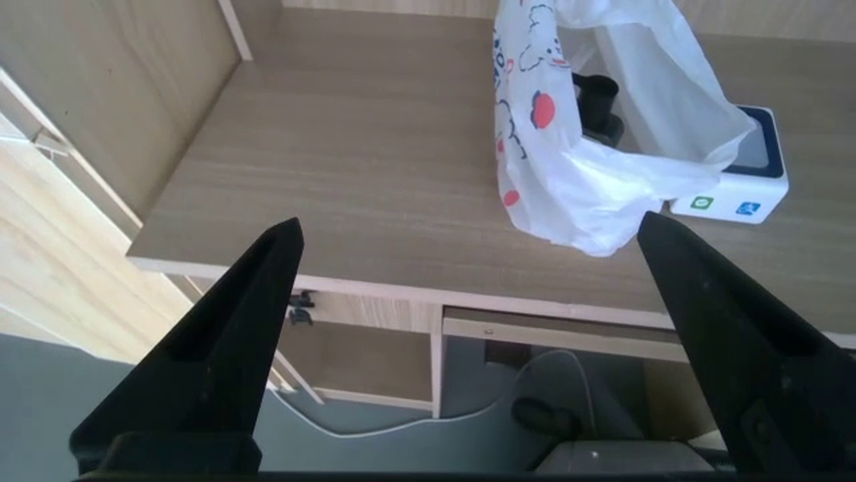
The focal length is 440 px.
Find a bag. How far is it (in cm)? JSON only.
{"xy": [581, 188], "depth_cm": 33.2}
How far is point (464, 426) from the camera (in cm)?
101.5
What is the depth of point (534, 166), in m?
0.356
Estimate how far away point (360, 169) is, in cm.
50.3
